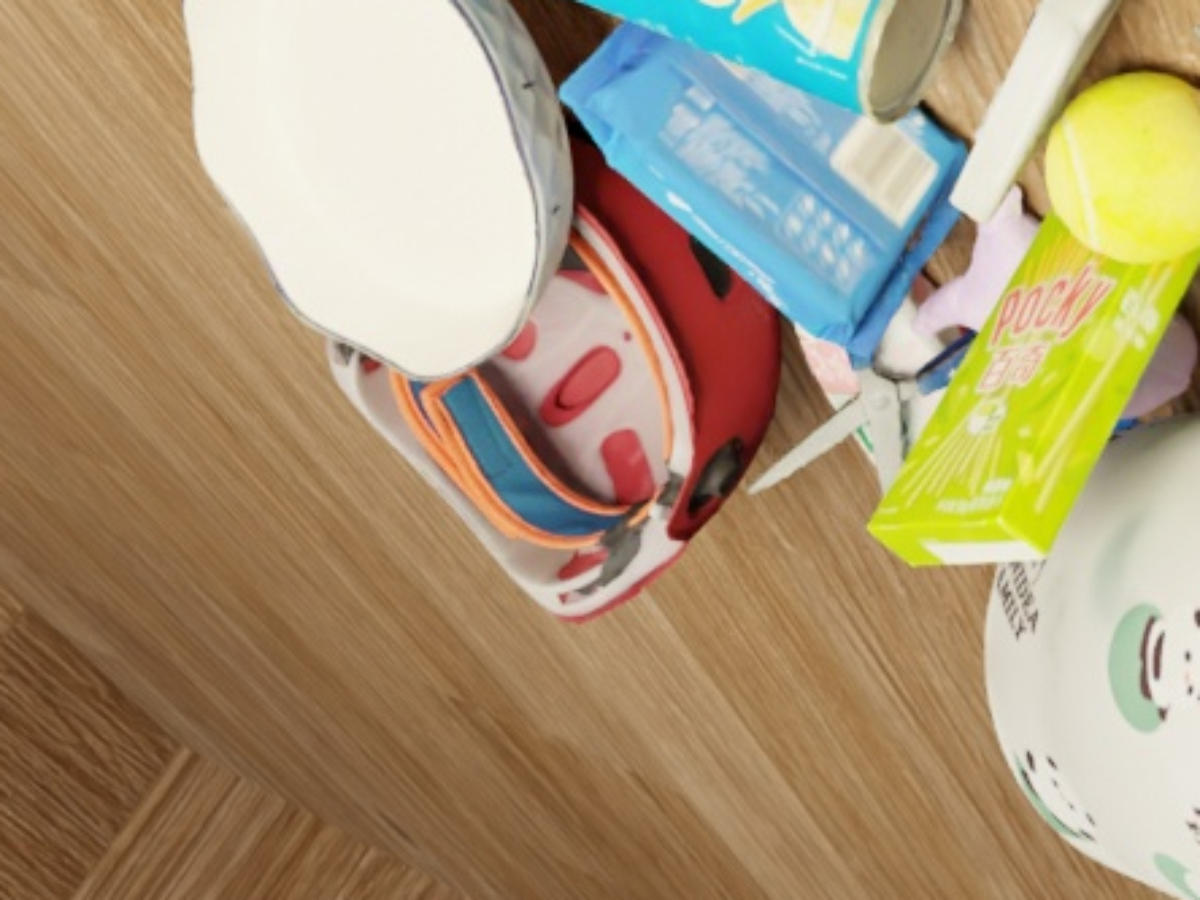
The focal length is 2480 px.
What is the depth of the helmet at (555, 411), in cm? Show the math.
Edge pixels: (334, 343), (585, 620)
Physical size ≈ 16.7 cm
Size in the image = √((585 - 334)² + (620 - 343)²) = 374 px
Depth = focal length × physical size / size in the image = 2480 × 16.7 / 374 = 110.7 cm
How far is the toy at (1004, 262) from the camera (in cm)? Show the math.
Edge pixels: (971, 251), (1185, 391)
Physical size ≈ 10.1 cm
Size in the image = √((1185 - 971)² + (391 - 251)²) = 256 px
Depth = focal length × physical size / size in the image = 2480 × 10.1 / 256 = 97.8 cm
